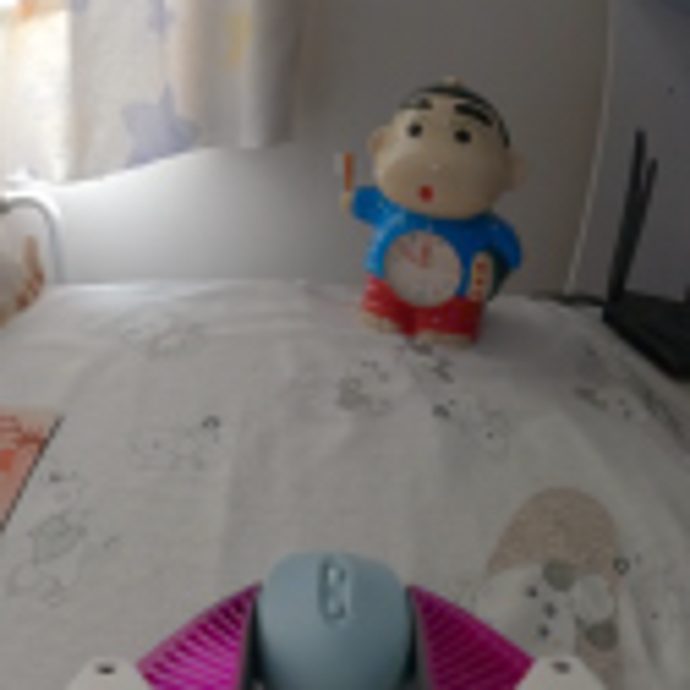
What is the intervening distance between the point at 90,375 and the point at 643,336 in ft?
1.679

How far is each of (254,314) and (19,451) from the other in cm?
23.6

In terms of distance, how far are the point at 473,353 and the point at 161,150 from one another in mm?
468

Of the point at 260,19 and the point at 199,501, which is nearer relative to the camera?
the point at 199,501

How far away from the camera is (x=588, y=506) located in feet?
0.818

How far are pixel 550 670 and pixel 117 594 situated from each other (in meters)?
0.183

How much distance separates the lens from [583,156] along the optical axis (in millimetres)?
633

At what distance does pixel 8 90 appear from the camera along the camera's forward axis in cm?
52.0

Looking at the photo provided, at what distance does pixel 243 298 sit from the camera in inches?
17.92

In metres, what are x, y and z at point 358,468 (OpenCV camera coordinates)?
(0.008, 0.070, 0.267)

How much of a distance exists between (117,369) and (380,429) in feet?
0.661

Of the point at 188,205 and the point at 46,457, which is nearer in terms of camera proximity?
the point at 46,457

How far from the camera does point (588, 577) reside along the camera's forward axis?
204 millimetres

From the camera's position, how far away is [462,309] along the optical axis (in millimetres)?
394

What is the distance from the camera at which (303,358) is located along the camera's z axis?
0.366 meters

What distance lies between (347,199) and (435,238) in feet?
0.309

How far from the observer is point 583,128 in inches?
24.11

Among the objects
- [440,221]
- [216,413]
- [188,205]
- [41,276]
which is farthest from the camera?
[188,205]

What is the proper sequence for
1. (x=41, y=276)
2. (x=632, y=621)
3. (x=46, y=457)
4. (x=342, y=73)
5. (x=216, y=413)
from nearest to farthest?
1. (x=632, y=621)
2. (x=46, y=457)
3. (x=216, y=413)
4. (x=41, y=276)
5. (x=342, y=73)

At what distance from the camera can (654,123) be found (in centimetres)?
56.3

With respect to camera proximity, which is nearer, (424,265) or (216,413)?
(216,413)

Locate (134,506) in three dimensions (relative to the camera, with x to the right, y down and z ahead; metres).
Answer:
(-0.112, 0.082, 0.225)

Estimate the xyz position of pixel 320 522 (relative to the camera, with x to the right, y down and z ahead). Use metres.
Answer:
(-0.012, 0.089, 0.230)
